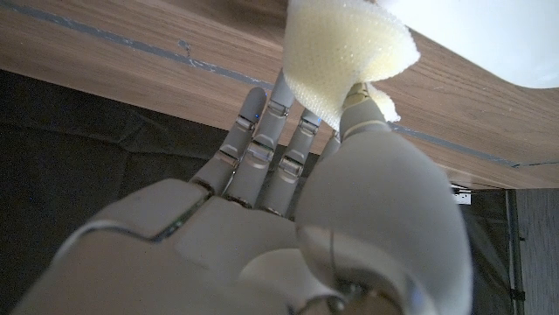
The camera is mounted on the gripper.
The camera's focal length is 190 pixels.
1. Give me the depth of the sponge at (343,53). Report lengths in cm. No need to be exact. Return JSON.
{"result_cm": 9}
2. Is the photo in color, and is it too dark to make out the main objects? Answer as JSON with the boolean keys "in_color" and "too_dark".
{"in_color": true, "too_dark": false}
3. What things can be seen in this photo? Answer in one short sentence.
A grey robotic hand, a pale yellow spongy item, a brown wood-grain surface, a white object and dark fabric are in view.
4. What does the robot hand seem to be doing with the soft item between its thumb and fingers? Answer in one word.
Holding
